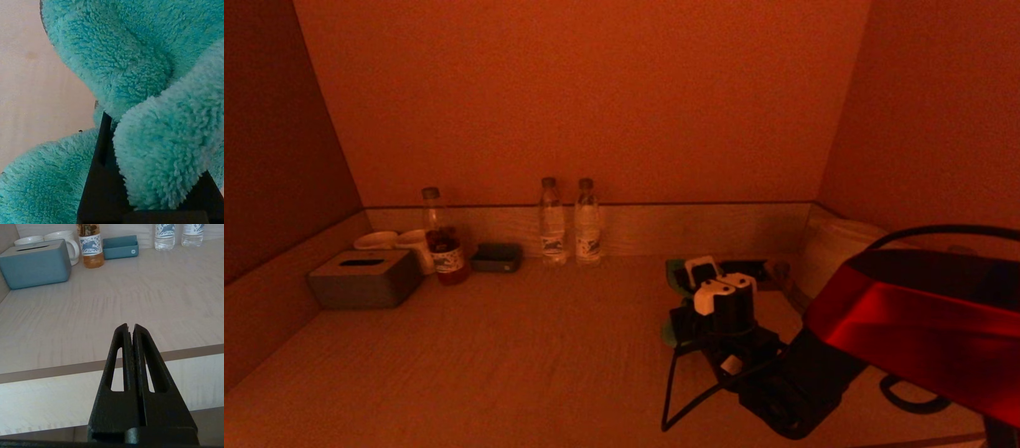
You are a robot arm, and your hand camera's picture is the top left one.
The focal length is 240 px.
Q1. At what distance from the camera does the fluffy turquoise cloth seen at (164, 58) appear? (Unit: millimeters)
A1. 103

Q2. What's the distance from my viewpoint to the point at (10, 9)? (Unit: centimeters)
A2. 28.8

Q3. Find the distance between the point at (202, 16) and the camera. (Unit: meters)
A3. 0.089

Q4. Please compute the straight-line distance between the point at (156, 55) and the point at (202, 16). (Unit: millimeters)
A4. 23

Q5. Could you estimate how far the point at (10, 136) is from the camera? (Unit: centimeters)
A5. 20.3

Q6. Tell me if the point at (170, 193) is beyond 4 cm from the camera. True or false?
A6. True

